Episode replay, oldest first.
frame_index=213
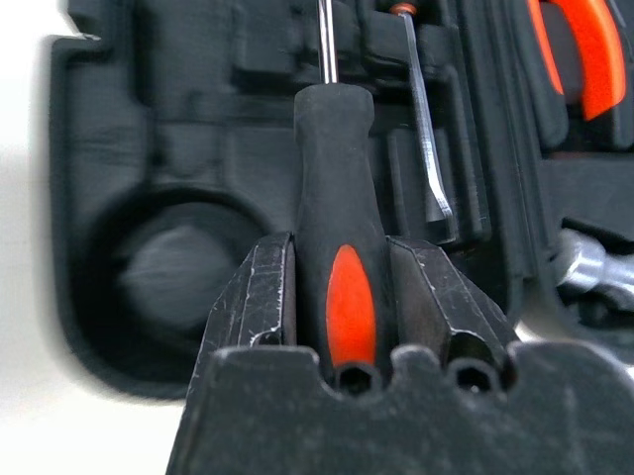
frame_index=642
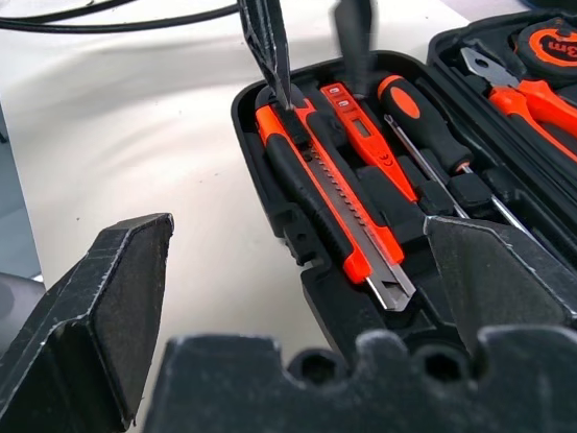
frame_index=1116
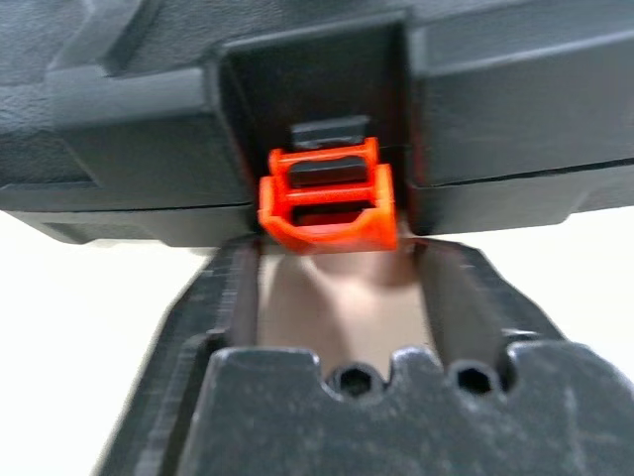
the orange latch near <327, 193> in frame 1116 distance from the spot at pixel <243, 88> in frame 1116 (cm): 2.7
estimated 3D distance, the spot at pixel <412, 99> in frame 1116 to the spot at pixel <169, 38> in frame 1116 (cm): 4.7
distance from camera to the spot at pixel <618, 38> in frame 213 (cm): 15.7
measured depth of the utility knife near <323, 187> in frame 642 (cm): 22.4
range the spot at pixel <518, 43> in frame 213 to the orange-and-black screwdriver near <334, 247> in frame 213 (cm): 12.7
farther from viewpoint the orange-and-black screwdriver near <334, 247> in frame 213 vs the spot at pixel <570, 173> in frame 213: spot at pixel <570, 173> in frame 213
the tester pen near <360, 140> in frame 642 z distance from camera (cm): 25.0
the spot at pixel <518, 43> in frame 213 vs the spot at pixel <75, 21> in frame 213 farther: spot at pixel <518, 43> in frame 213
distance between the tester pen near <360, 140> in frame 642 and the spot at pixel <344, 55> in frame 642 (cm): 5.5
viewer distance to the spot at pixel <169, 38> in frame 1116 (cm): 7.4
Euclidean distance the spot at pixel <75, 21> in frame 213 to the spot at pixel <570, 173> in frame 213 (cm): 17.5
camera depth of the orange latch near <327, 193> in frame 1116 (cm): 8.4
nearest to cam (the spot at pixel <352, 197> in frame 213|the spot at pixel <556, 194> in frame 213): spot at pixel <352, 197> in frame 213
